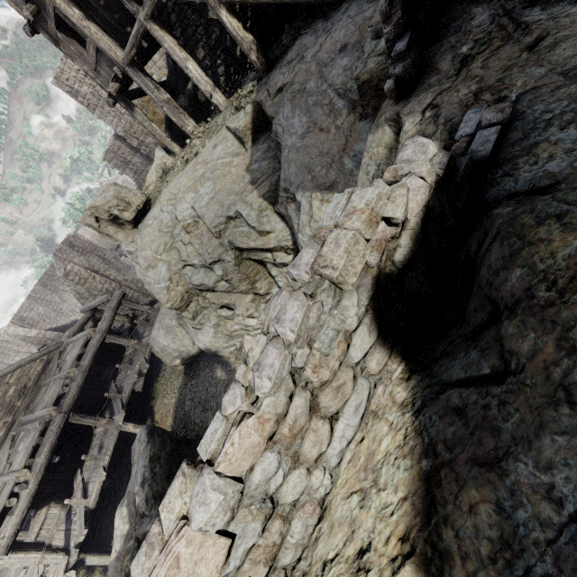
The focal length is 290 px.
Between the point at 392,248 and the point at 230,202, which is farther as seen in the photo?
the point at 230,202

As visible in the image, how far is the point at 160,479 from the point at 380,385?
9.81m

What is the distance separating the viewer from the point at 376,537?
1206mm

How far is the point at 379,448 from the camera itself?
139cm

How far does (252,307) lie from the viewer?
9930 millimetres

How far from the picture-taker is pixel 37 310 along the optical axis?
34.5 metres

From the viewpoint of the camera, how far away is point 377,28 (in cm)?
396

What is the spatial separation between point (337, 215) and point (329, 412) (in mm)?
899

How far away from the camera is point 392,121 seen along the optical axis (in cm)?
279

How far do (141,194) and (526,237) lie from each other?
13.5 m

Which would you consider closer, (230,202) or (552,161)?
(552,161)

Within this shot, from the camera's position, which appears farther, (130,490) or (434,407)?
(130,490)

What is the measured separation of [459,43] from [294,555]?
3.78 meters

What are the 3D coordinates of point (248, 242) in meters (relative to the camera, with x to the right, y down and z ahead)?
(-1.14, -1.31, 8.16)

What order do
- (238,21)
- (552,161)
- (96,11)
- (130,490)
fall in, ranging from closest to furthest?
(552,161), (238,21), (130,490), (96,11)

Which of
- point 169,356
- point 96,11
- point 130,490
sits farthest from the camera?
point 169,356

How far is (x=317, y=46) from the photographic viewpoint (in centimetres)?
557

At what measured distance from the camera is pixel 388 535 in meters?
1.18

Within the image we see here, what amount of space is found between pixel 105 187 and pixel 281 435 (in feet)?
47.6

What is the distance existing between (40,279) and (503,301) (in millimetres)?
47273

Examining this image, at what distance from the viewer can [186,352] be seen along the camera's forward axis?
1423 centimetres

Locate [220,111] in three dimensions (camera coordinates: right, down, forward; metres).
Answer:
(-2.34, -6.08, 9.90)

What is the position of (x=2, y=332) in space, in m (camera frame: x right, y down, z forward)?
(-27.08, 4.14, 27.30)
